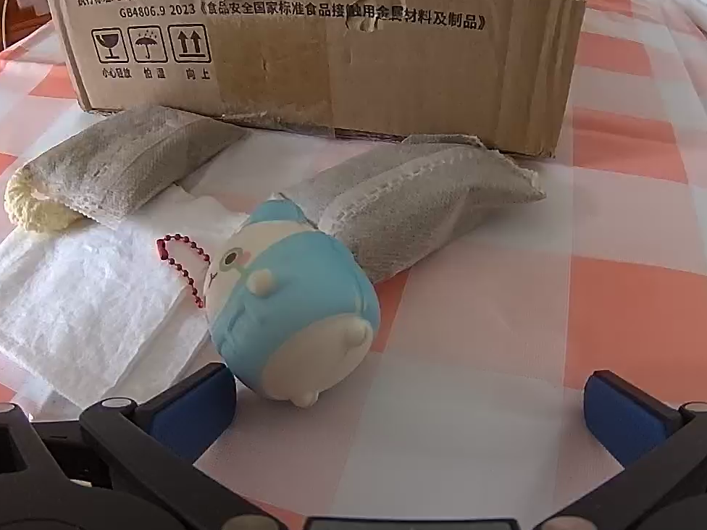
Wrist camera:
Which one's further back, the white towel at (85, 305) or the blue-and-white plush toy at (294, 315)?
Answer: The white towel.
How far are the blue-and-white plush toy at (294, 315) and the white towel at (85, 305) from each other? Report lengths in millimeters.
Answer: 91 mm.
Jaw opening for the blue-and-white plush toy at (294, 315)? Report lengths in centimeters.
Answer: 4.6 cm.
